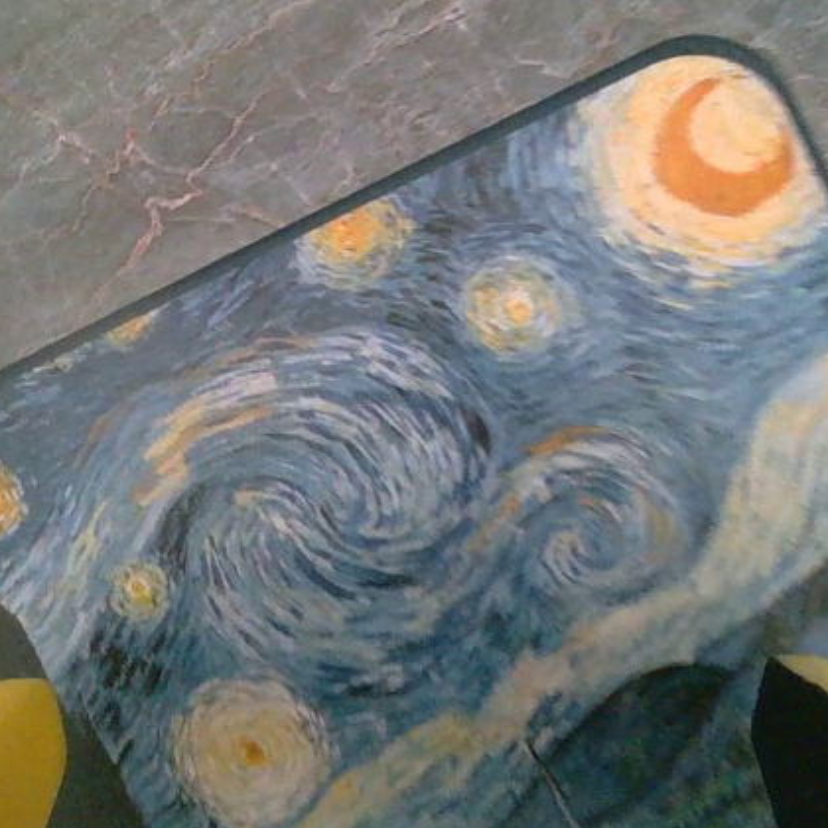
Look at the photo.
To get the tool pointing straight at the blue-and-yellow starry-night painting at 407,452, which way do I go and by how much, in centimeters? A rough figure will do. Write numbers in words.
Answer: Right by zero centimetres; up by two centimetres
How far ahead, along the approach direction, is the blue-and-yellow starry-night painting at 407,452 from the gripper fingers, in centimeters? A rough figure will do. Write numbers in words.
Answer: Three centimetres
